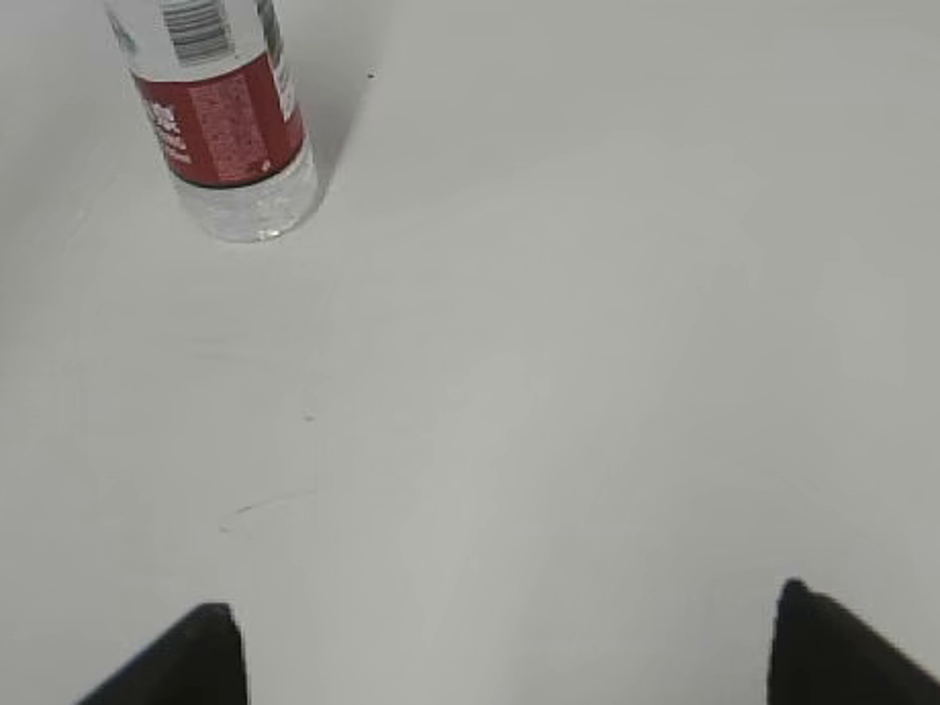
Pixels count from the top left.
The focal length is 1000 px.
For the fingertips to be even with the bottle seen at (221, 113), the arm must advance 0.318 meters.
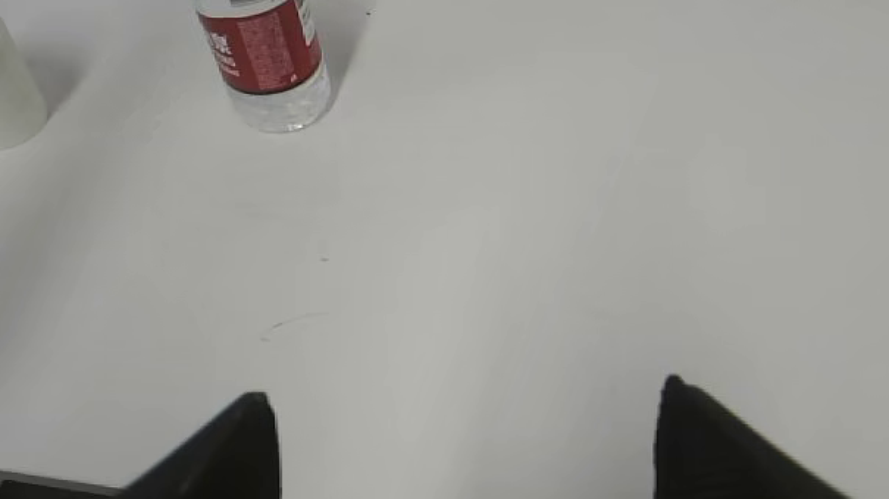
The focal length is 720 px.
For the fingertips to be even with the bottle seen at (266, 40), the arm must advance 0.319 meters.
